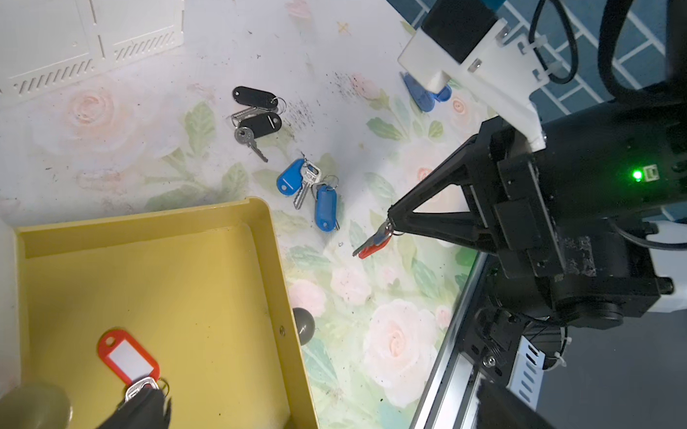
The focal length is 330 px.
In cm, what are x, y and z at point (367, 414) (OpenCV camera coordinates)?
(2.0, 16.9, 30.4)

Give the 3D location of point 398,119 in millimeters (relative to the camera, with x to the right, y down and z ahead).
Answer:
(71, -118, 439)

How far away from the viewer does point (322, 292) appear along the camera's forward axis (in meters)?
0.32

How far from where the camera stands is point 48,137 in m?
0.25

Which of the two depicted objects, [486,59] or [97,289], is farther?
[97,289]

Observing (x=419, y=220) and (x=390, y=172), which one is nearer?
(x=419, y=220)

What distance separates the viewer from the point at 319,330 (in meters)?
0.30

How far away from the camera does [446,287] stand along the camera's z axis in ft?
1.29

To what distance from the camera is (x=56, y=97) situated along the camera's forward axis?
0.844 ft

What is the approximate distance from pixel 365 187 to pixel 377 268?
86 millimetres

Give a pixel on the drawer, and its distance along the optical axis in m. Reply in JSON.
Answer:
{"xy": [167, 255], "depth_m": 0.262}

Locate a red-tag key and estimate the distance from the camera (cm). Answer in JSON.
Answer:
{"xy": [128, 360], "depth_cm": 22.9}

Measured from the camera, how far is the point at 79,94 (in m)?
0.27

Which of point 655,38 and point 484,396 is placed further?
point 655,38

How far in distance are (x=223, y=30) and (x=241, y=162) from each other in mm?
156

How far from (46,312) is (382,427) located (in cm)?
28.6

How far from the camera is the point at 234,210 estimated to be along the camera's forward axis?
10.31 inches

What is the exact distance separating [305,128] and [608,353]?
50.1 cm

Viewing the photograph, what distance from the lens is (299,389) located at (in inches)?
9.83
